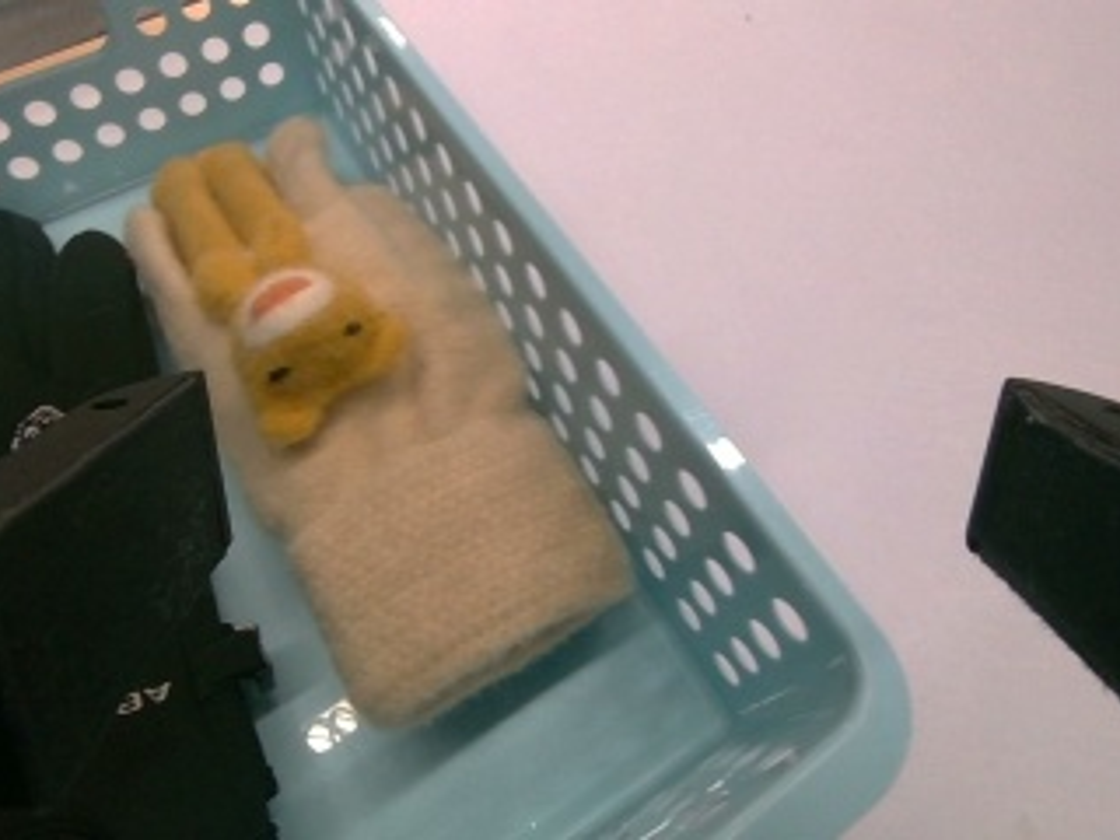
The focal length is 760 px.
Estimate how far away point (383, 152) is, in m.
0.24
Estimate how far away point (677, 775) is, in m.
0.19
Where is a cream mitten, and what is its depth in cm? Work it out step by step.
Pixel: (428, 505)
Opposite edges: (246, 482), (506, 338)
Size in pixels = √((506 − 246)² + (482 − 338)²) = 297 px
Physical size ≈ 7.4 cm
Depth = focal length × physical size ÷ size in pixels = 760 × 7.4 ÷ 297 = 18.9 cm
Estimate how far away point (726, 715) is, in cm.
19.0
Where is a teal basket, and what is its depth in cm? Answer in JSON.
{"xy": [705, 722], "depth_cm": 19.2}
